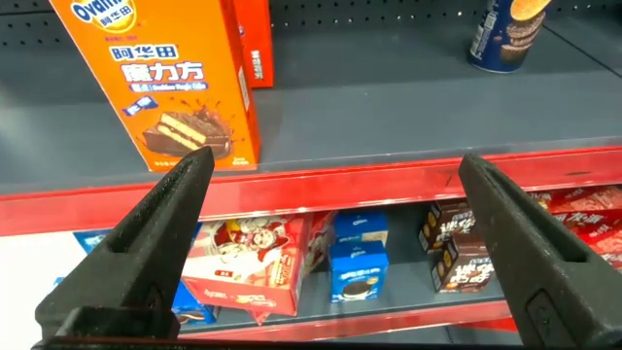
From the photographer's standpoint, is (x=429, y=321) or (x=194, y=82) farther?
(x=429, y=321)

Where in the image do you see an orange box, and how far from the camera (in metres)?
[160,83], 0.210 metres

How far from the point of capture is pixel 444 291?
58.4 centimetres

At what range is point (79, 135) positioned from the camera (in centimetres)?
30.3

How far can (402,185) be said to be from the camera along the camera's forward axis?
28.3cm

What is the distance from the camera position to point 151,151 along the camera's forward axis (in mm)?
254

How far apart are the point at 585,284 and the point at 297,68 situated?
374 millimetres

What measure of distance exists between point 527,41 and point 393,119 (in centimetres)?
20.0

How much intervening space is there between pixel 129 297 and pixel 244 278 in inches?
12.35

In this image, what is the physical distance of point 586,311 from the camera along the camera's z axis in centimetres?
6.5

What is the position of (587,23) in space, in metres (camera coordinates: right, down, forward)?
(0.423, -0.237, 0.481)

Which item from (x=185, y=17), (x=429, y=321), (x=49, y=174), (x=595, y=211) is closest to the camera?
(x=185, y=17)

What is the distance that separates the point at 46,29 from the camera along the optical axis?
1.455ft

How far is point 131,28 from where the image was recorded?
18.4 centimetres

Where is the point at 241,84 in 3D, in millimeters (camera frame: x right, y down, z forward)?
(-48, -66, 220)

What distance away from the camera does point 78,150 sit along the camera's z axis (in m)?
0.29

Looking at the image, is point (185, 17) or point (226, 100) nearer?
point (185, 17)

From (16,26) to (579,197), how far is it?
0.77m
